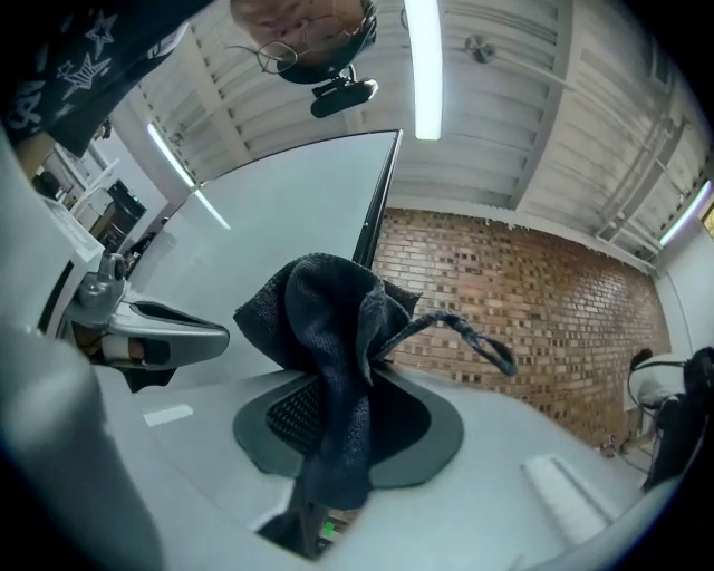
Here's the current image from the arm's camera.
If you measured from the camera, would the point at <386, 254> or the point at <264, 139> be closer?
point at <386, 254>
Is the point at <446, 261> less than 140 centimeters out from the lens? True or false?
True
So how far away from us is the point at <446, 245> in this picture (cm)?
109
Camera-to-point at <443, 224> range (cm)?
118
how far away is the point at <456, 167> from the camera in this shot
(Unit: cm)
116
